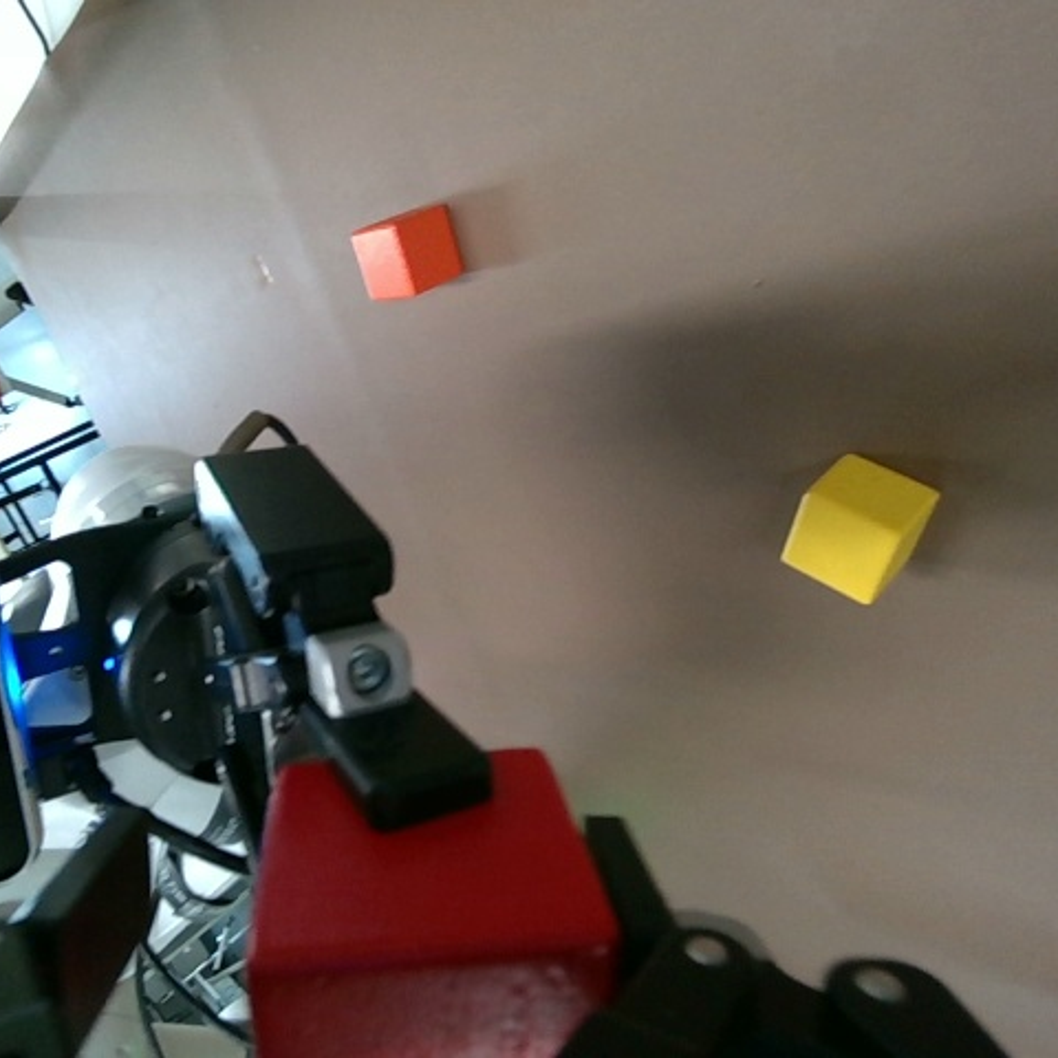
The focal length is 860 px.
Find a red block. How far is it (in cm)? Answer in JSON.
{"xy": [455, 935], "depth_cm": 12.1}
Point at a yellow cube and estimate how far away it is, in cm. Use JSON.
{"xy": [860, 516], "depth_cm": 41.1}
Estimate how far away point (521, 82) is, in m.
0.48
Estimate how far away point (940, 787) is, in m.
0.52
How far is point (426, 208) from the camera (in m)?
0.57
